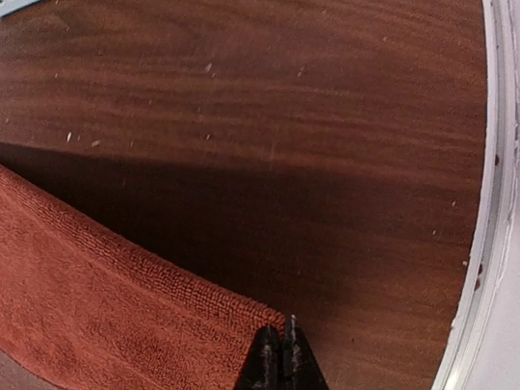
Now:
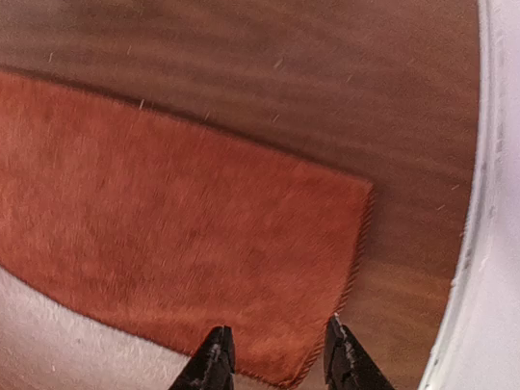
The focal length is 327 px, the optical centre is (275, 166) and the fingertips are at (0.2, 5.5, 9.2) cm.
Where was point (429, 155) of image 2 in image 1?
[416, 164]
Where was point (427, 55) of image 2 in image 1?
[406, 27]
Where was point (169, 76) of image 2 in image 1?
[93, 100]
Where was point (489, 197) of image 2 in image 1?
[507, 199]
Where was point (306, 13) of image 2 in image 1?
out of view
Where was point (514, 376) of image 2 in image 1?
out of view
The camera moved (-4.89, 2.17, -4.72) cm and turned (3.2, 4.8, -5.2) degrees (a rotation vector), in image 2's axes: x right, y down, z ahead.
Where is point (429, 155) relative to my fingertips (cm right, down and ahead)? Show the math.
Match in image 1: (416, 164)
Lens distortion: too large to triangulate
Depth ~ 21.4 cm
Right of the camera ~ 10.9 cm
Down from the camera ~ -0.8 cm
Offset = (right, down, depth) - fingertips = (10.9, -0.8, 21.4) - (0.2, 5.5, 9.2) = (10.7, -6.3, 12.2) cm
Between the fingers? no
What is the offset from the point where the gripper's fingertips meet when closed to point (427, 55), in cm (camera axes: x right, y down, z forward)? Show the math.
Match in image 1: (406, 27)
Lens distortion: too large to triangulate
Depth ~ 22.9 cm
Right of the camera ~ 12.0 cm
Down from the camera ~ -8.8 cm
Offset = (right, down, depth) - fingertips = (12.0, -8.8, 22.9) - (0.2, 5.5, 9.2) = (11.8, -14.3, 13.7) cm
Between the fingers? no
